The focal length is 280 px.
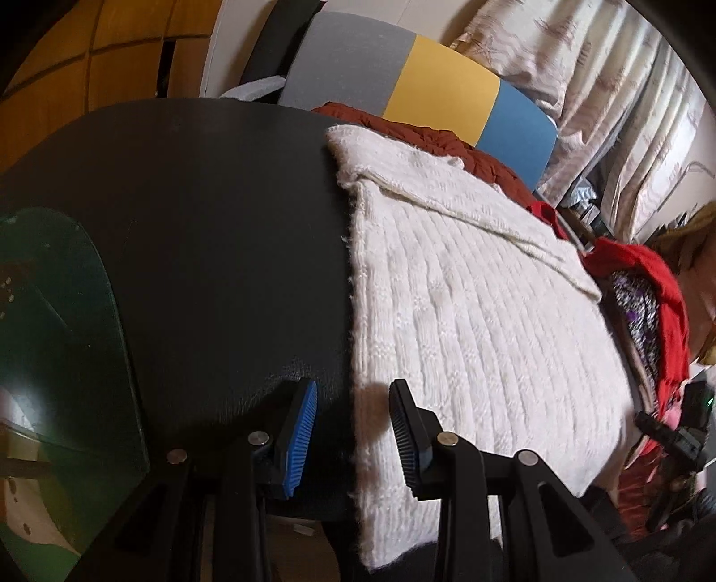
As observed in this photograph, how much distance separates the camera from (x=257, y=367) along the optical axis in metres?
0.134

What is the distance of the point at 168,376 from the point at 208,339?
0.101 feet

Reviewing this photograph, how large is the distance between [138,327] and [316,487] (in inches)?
4.97

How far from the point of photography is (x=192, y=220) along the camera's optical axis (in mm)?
176

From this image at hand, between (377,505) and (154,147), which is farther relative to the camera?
(154,147)

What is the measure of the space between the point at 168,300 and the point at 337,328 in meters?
0.105

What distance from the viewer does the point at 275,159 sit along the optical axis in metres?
0.261

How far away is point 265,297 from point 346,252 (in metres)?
0.074

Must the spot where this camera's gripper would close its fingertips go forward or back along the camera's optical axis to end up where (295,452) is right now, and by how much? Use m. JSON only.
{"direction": "back", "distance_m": 0.053}

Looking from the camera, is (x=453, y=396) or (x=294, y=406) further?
(x=453, y=396)

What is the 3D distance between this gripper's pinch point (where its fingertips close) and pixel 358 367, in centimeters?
1.3

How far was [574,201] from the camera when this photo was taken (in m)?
1.092

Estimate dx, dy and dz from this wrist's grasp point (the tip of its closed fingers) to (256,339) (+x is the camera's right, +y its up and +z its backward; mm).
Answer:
(-53, 19, -13)

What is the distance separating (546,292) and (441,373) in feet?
0.718

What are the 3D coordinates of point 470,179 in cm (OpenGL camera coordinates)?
(16.3, 18.2, -32.8)

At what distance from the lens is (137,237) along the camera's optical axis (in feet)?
0.493

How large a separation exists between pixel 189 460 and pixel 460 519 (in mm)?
75

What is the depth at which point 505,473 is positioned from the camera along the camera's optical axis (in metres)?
0.063

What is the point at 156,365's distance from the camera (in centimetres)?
11.3

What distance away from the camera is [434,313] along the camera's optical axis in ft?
0.584

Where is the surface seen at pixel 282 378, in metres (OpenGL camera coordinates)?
(-0.037, -0.035, -0.136)

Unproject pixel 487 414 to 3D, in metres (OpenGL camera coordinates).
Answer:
(0.081, -0.063, -0.145)

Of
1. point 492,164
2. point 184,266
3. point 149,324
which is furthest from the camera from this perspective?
point 492,164

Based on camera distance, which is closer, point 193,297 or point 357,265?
point 193,297

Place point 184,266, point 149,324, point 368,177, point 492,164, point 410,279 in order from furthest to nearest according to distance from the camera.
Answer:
point 492,164 → point 368,177 → point 410,279 → point 184,266 → point 149,324

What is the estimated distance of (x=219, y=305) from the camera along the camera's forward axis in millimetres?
147

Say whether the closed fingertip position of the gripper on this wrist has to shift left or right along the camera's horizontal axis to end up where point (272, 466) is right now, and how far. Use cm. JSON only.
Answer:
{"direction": "left", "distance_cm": 2.3}
